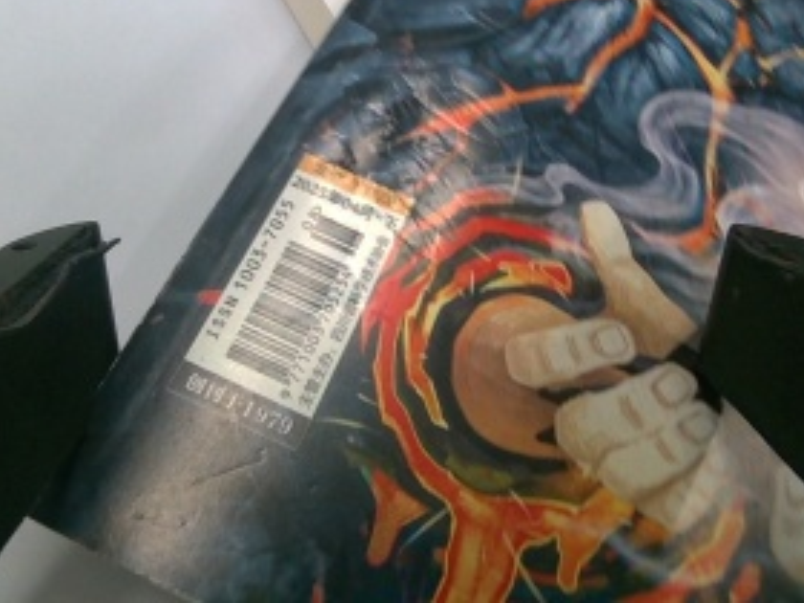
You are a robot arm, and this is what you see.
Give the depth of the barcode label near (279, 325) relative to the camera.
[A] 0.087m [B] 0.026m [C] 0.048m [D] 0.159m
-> [A]
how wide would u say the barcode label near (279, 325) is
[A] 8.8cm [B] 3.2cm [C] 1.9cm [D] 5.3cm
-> [C]
